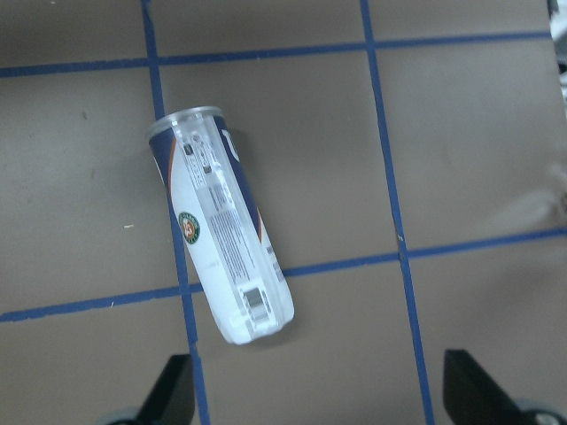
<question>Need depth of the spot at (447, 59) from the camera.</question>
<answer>Around 49.4 centimetres.</answer>
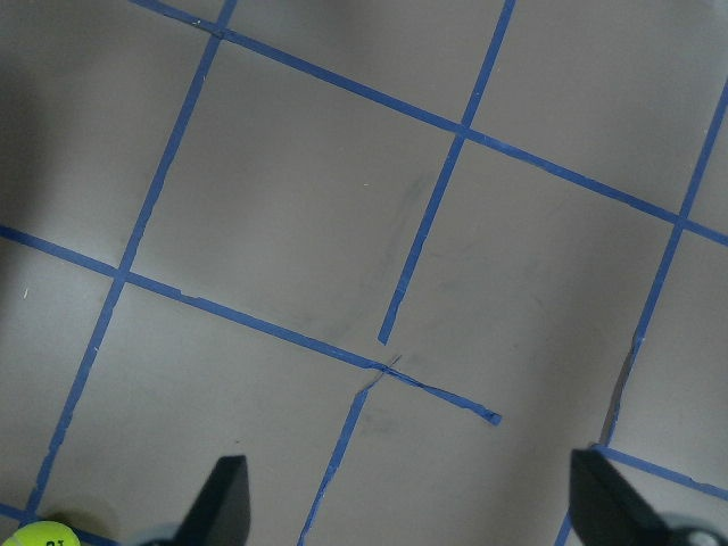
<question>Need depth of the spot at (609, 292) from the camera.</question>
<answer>Around 51.9 centimetres.</answer>
